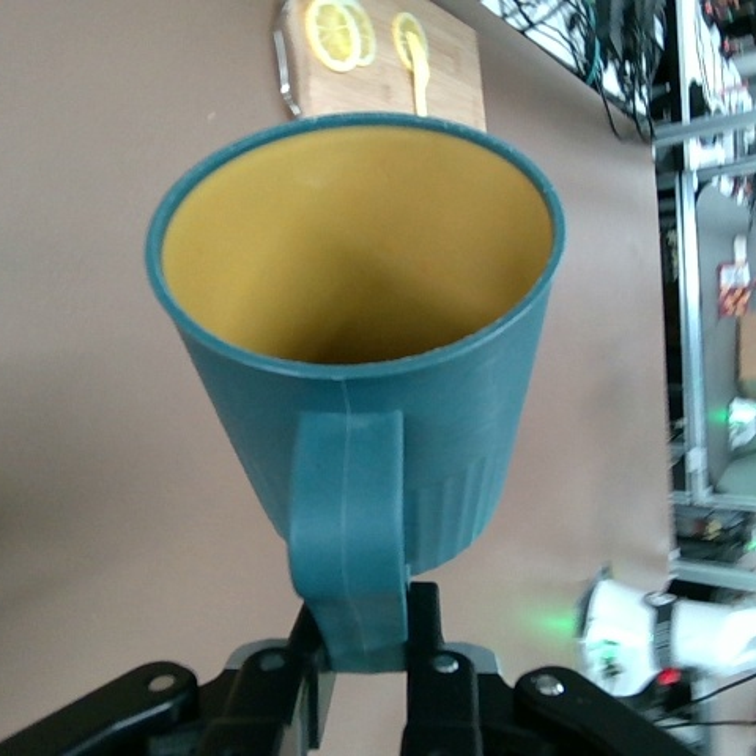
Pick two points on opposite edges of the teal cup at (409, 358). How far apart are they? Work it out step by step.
Actual span ≈ 10.3 cm
Edges: (297, 122), (487, 523)
Span in the image = √((487 − 297)² + (523 − 122)²) = 444 px
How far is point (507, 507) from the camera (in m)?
0.84
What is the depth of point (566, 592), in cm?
102.1
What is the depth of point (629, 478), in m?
1.36
